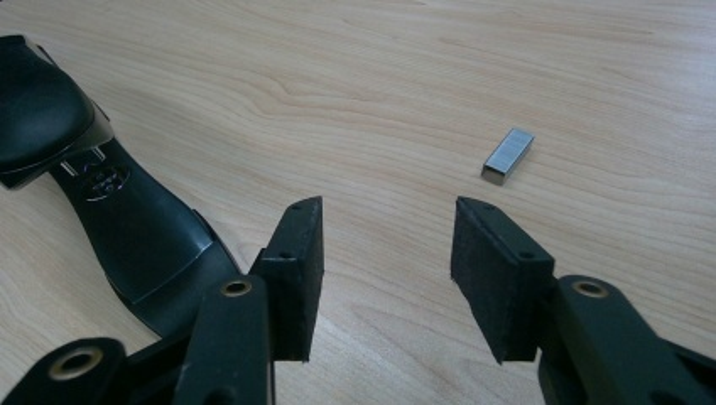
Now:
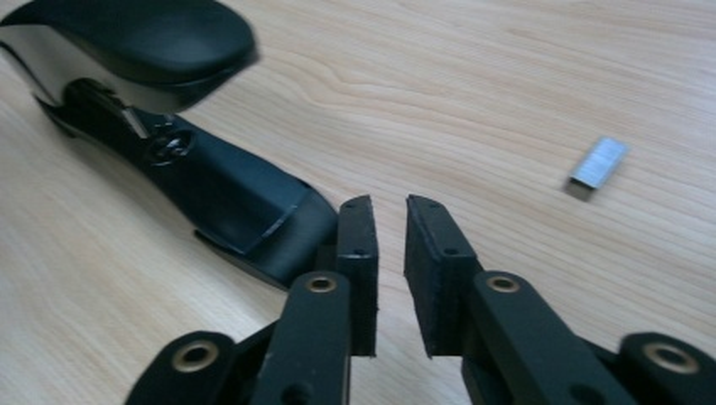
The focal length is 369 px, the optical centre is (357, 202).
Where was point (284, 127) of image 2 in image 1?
[235, 138]
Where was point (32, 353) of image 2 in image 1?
out of view
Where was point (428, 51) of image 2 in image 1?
[367, 62]
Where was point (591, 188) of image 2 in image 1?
[503, 173]
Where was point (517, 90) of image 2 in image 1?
[445, 92]
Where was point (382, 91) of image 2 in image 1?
[325, 101]
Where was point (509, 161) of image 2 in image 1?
[435, 155]
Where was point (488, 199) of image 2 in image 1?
[416, 190]
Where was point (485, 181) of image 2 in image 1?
[413, 174]
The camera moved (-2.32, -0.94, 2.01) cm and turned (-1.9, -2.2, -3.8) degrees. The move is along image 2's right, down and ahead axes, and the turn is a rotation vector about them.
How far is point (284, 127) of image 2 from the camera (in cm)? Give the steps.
Same point in image 1: (235, 138)
Lens distortion: small
Corrected for the turn = (235, 138) rotated by (1.9, 2.2, 3.8) degrees = (255, 119)
Disparity in x = 255 - 284 = -29 px
Pixels from centre = 255 - 357 = -102 px
Depth = (focal length · move right - pixels from centre · move ahead) / disparity = (369 · (-2.32) - (-102) · 2.01) / (-29) = (-856.08 - (-205.02)) / (-29) = -651.06 / (-29) = 22.5 cm
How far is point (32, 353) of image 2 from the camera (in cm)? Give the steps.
Same point in image 1: out of view, so can't triangulate
Depth ≈ 15.0 cm
